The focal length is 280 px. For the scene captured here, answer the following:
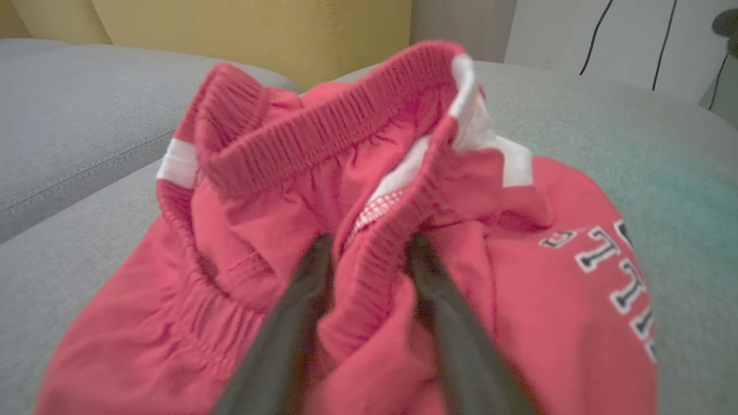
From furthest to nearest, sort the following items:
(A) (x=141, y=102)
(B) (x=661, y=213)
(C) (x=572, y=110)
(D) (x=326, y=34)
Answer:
(D) (x=326, y=34) → (A) (x=141, y=102) → (C) (x=572, y=110) → (B) (x=661, y=213)

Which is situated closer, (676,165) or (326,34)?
(676,165)

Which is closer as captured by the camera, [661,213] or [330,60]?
[661,213]

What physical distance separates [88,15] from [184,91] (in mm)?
1097

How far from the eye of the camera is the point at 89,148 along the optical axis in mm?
317

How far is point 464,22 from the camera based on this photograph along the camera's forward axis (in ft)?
2.085

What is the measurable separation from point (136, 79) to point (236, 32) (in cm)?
25.3

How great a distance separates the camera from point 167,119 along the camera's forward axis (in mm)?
371

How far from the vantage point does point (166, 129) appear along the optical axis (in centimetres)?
36.6

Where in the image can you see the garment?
(259, 230)

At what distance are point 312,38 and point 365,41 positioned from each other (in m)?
0.109

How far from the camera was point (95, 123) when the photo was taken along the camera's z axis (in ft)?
1.118

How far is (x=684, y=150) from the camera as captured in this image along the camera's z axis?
0.215 m

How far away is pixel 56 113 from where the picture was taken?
0.351m

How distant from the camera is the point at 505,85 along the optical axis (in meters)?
0.314

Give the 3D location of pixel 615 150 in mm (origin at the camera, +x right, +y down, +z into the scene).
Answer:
(186, -53, 207)

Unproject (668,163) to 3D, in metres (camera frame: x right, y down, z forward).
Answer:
(0.221, -0.042, 0.198)

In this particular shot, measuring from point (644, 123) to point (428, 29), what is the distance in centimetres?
58.2
